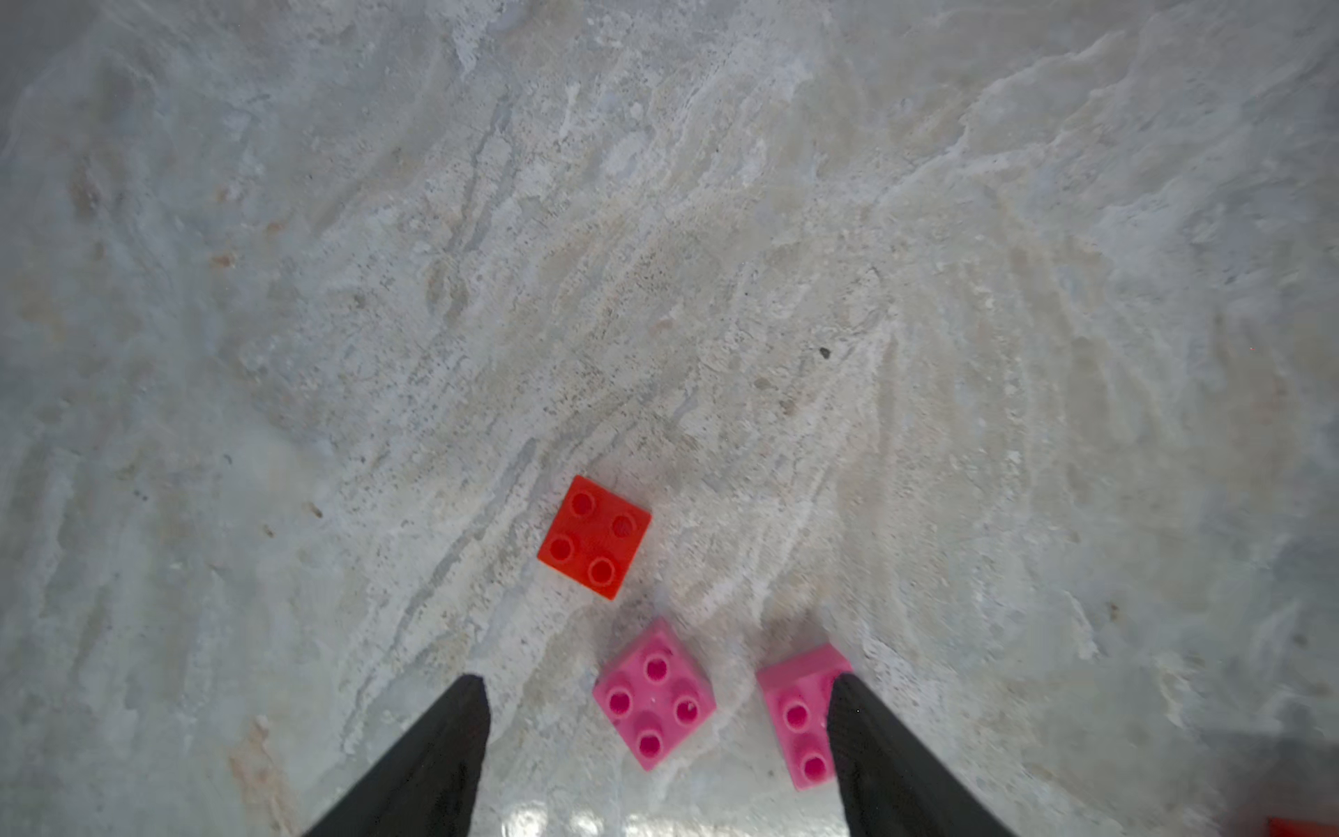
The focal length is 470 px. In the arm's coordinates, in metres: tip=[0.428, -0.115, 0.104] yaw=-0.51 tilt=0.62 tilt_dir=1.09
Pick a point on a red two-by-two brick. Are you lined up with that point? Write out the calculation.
Red two-by-two brick: at (593, 537)
Going straight down, the gripper lands at: (665, 601)
Offset right in the image ≈ -0.026 m
Offset up in the image ≈ 0.023 m
Image right, in the arm's axes = (cos(yaw), sin(yaw)) = (cos(-0.51), sin(-0.51)) = (0.873, -0.488)
Image up, in the arm's axes = (-sin(yaw), cos(yaw)) = (0.488, 0.873)
Move = offset right × image right + offset up × image up = -0.026 × (0.873, -0.488) + 0.023 × (0.488, 0.873) = (-0.011, 0.033) m
New position = tip + move = (0.428, -0.115) + (-0.011, 0.033) = (0.417, -0.082) m
Length of the move = √((-0.011)² + 0.033²) = 0.035 m
Lined up (within 0.02 m)? 0.035 ≥ 0.02, so no
